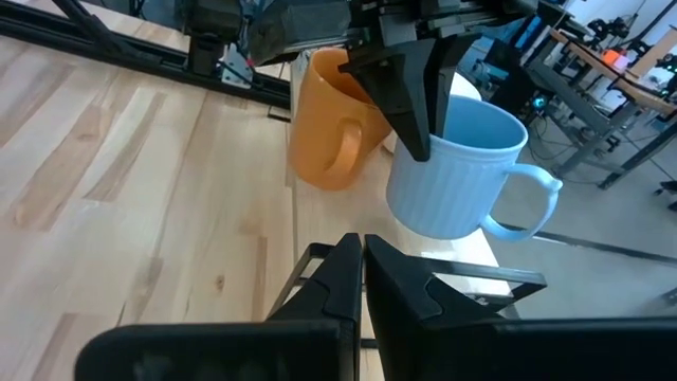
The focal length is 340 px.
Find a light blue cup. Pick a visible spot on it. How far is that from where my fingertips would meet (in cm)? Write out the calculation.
Where the fingertips would meet: pixel (369, 246), depth: about 10.9 cm
Light blue cup: pixel (442, 191), depth: about 22.8 cm
Ahead = object depth - fingertip depth = 22.8 - 10.9 = 11.9 cm
Right of the fingertips: about 6.0 cm
Down from the fingertips: about -1.7 cm
Total distance = sqrt(ahead^2 + right^2 + down^2) = sqrt(11.9^2 + 6.0^2 + (-1.7)^2) = 13.4 cm
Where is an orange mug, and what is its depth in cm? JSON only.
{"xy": [342, 127], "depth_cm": 25.7}
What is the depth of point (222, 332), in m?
0.035
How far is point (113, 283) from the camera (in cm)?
32.9
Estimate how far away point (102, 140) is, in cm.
44.3
